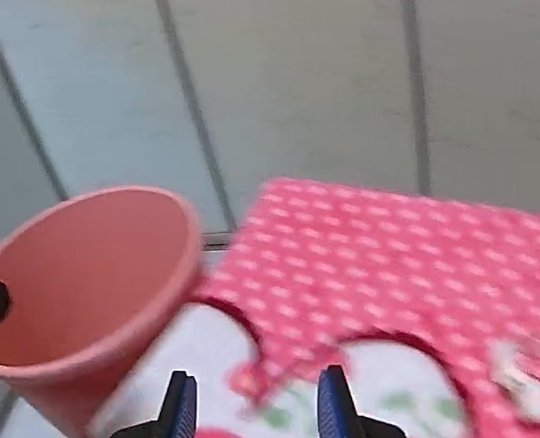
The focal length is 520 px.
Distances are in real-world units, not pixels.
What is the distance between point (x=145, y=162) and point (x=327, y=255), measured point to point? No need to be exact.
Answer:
About 743 mm
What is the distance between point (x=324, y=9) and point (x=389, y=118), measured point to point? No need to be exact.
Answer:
About 222 mm
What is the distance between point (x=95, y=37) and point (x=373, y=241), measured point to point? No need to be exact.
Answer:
About 731 mm
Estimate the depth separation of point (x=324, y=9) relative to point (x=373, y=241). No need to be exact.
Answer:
About 425 mm
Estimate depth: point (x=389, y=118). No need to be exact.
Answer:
About 873 mm
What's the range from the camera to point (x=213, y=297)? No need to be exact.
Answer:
About 336 mm
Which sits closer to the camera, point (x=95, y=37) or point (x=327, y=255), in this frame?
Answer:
Point (x=327, y=255)
